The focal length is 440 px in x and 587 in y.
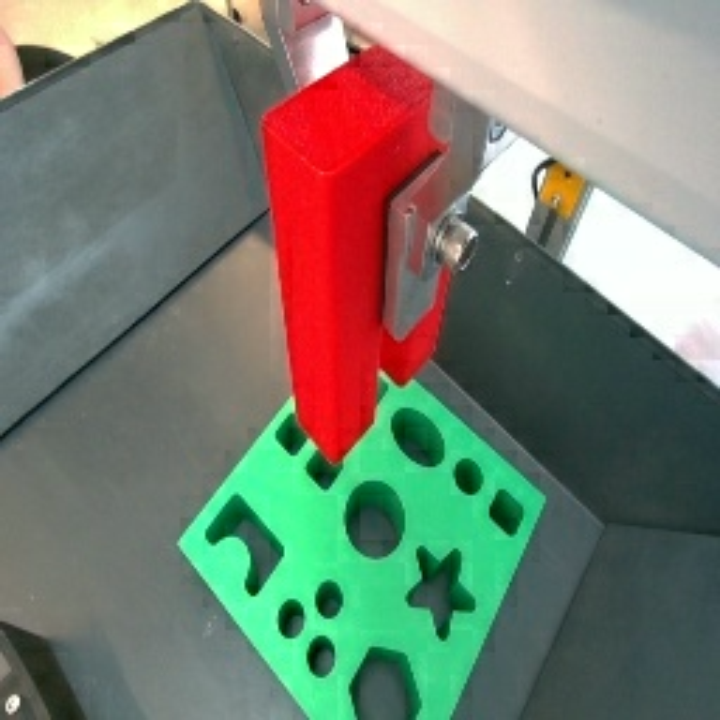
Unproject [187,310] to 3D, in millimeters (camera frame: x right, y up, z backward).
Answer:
(-198, 44, -527)

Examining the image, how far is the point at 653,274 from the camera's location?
0.572 m

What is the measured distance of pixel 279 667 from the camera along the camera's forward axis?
32.8 centimetres

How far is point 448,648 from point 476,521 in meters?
0.082

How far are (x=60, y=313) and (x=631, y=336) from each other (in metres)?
0.557

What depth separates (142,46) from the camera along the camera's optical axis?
0.496m

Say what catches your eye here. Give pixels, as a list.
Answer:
- red block (338,268)
- board (381,552)

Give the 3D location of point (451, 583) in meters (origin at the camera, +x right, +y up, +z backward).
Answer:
(0.088, -0.148, -0.385)

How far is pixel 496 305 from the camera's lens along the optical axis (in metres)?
0.432

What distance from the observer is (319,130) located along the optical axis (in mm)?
106

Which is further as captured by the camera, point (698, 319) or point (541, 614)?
point (698, 319)

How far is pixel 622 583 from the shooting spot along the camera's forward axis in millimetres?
381

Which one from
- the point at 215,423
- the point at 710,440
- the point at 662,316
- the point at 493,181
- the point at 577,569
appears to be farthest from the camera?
the point at 493,181

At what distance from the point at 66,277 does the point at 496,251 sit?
44.9cm

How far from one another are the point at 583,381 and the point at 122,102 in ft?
1.739

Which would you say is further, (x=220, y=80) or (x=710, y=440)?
(x=220, y=80)

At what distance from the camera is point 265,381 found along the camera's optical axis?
0.490m

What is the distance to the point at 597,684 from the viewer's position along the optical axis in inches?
13.37
